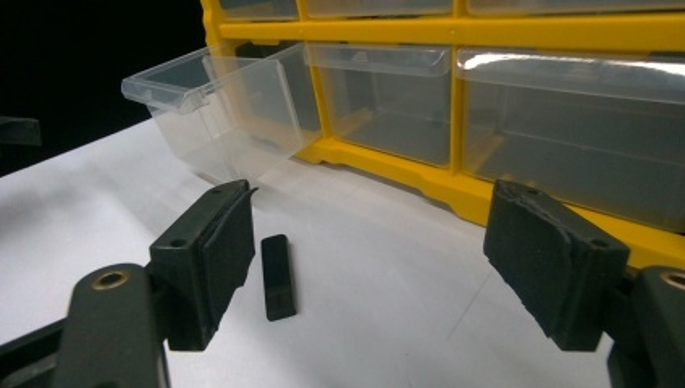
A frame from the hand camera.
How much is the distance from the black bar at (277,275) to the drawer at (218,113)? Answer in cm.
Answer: 11.3
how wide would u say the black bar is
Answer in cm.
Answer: 1.7
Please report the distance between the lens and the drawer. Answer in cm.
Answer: 23.3
